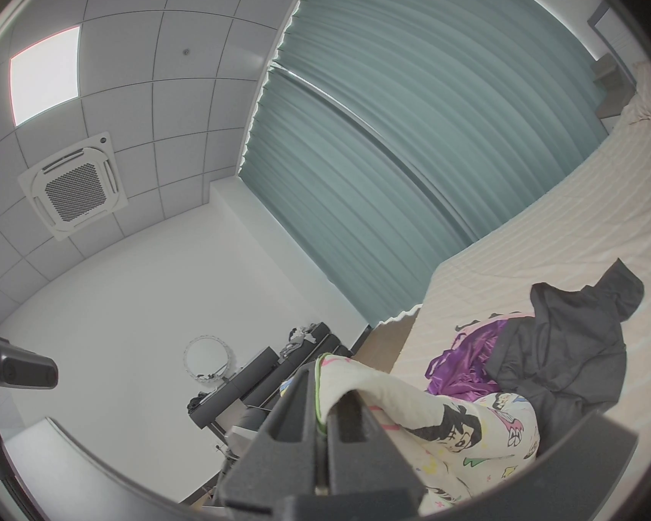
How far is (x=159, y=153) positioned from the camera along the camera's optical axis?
4.741 feet

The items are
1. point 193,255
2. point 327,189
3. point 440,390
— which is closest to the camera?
point 440,390

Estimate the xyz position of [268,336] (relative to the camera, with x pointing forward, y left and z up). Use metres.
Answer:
(2.142, 0.655, -0.882)

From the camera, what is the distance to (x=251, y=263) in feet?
8.07

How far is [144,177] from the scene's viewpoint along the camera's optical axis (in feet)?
4.91

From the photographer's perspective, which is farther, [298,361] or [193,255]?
[193,255]

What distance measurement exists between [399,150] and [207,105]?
1878 mm

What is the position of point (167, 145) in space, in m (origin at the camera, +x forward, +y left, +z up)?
(1.455, 1.589, 1.176)

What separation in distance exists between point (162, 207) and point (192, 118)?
1.19m

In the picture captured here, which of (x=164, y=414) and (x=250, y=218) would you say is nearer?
(x=164, y=414)

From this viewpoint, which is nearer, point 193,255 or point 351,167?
point 351,167

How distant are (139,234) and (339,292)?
273.8 cm

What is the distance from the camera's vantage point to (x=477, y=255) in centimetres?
91.9

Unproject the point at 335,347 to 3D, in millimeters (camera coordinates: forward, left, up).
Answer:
(2108, -119, -983)

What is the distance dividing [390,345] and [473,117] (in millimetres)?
1976

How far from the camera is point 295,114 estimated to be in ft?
5.46

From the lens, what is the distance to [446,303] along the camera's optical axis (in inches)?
32.67

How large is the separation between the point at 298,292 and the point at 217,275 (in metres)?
1.03

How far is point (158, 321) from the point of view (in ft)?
5.37

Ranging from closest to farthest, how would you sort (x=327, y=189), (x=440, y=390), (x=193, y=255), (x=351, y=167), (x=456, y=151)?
(x=440, y=390), (x=456, y=151), (x=351, y=167), (x=327, y=189), (x=193, y=255)

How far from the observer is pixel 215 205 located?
2527mm

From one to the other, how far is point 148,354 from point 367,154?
2838mm

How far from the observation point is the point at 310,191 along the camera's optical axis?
80.28 inches
